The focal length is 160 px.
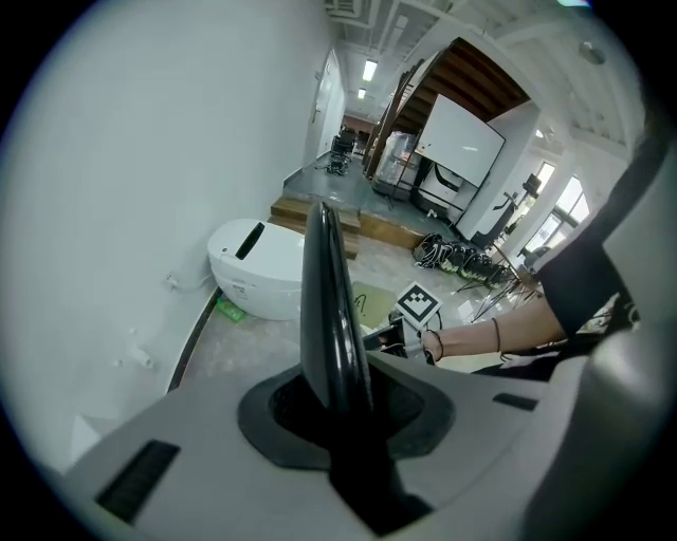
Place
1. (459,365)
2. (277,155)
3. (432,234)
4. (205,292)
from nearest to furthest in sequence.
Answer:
(205,292)
(459,365)
(277,155)
(432,234)

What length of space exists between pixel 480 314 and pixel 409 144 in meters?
2.68

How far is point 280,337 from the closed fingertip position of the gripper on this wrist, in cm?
101.4

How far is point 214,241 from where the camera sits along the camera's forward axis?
2.170ft

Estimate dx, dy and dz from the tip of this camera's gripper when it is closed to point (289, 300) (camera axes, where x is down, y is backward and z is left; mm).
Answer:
(86, -702, 282)

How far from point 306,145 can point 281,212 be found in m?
1.48

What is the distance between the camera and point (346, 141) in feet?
14.65

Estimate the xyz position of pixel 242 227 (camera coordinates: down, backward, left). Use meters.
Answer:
(-0.253, -0.771, 0.536)

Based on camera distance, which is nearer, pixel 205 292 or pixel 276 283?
pixel 276 283

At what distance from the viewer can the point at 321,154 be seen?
12.094ft

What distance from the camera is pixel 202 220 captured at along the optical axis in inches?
27.10

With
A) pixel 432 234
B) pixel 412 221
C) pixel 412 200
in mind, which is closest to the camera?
pixel 432 234

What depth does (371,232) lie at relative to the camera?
6.569ft

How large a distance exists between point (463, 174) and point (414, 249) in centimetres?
143.3

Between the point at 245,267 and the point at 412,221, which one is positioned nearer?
the point at 245,267

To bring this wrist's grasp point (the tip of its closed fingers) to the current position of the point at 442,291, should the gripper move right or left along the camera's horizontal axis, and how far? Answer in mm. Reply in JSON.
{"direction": "right", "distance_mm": 1212}

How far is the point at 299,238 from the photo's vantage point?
920 millimetres

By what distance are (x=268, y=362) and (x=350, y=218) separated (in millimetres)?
1673

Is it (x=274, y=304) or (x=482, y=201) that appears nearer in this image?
(x=274, y=304)

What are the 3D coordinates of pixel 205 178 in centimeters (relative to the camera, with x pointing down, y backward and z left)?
(-50.3, -60.9, 70.7)

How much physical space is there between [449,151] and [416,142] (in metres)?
0.49

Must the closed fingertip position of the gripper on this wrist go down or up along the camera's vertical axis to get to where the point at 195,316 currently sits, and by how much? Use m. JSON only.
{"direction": "down", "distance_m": 0.204}

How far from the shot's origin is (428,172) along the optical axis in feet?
7.71

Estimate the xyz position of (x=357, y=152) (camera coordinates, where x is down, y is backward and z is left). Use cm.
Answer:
(-471.0, -529.1, -60.2)

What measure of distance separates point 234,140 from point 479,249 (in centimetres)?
355.3

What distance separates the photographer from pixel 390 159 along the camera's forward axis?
2.25 m

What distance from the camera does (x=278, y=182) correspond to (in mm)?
1633
